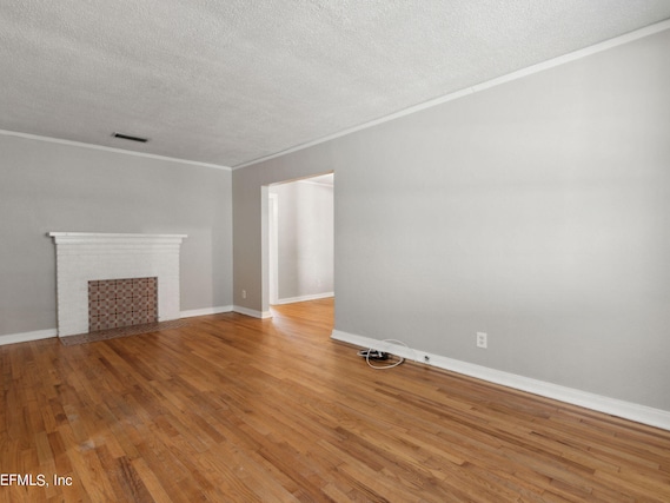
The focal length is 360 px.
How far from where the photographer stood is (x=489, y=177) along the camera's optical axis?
303 cm

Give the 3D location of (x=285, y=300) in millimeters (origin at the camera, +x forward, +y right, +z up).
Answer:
(6954, -985, -971)

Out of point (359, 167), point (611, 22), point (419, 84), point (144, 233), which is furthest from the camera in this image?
point (144, 233)

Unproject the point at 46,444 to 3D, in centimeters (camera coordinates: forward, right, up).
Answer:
(197, -166, -111)

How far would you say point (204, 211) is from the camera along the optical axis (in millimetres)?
5749

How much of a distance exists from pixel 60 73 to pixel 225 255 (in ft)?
12.0

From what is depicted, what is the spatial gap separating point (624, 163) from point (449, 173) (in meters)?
1.22

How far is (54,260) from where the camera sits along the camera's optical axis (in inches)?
172

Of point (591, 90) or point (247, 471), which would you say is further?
point (591, 90)

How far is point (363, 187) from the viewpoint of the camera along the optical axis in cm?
398

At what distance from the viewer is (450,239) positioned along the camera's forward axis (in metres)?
3.27

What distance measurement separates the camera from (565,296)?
2663mm

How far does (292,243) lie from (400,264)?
3772 mm

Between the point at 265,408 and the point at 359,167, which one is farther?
the point at 359,167

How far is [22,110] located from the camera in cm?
337

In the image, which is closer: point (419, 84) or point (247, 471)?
point (247, 471)

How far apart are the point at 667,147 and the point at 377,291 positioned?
8.14ft

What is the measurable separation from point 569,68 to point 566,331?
1.88 meters

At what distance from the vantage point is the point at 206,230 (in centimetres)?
579

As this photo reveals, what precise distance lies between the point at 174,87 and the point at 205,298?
143 inches

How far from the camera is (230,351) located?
379cm

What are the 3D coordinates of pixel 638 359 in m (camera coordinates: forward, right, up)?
(2.40, 1.96, -0.70)

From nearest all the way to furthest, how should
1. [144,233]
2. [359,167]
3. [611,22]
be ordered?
[611,22], [359,167], [144,233]
